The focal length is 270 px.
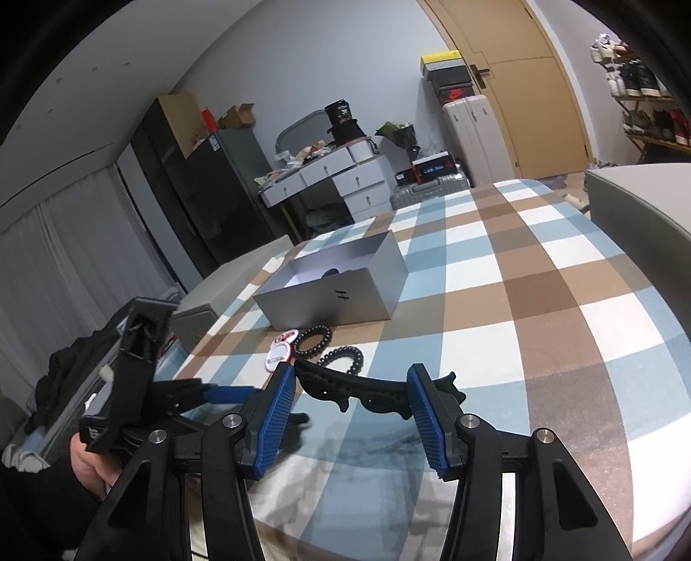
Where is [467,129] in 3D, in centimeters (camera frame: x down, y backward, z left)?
(-98.7, -121.0, -66.6)

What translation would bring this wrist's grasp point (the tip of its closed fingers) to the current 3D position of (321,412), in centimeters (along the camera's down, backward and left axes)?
(5.8, -7.8, 2.7)

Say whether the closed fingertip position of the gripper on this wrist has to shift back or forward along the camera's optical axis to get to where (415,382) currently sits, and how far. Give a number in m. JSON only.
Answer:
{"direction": "back", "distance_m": 0.031}

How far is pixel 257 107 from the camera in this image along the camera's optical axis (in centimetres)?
186.3

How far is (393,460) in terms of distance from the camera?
14.5 centimetres

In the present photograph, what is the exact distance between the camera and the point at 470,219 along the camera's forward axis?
1.325 feet

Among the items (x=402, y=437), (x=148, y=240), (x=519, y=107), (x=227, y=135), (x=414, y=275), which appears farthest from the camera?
(x=148, y=240)

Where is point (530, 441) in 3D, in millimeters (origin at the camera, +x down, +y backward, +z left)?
(44, -61, -56)

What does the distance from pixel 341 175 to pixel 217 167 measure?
1.091 m

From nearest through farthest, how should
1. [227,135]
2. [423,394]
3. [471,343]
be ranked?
[423,394]
[471,343]
[227,135]

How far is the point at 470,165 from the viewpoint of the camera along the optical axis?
4.368 feet

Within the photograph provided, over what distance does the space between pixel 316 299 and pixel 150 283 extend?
357.4 cm

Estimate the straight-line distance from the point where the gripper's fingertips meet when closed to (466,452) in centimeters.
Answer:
7.4

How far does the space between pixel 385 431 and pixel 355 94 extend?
2259 mm

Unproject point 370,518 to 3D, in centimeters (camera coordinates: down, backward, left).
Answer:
(12.6, -11.5, -1.0)

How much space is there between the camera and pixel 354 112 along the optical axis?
1.736m

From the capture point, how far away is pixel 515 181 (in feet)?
1.562

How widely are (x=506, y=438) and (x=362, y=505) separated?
0.107 metres

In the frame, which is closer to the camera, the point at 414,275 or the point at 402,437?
the point at 402,437

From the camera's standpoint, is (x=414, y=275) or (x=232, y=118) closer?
(x=414, y=275)

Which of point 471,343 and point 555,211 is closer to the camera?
point 471,343

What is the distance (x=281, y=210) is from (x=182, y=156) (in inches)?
46.93

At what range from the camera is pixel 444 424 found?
0.234ft

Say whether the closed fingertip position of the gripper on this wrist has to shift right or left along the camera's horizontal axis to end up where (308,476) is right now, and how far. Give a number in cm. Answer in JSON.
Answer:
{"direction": "left", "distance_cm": 3.2}

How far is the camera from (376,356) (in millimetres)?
239

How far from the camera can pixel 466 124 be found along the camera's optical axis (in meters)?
1.196

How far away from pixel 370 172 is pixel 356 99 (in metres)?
0.749
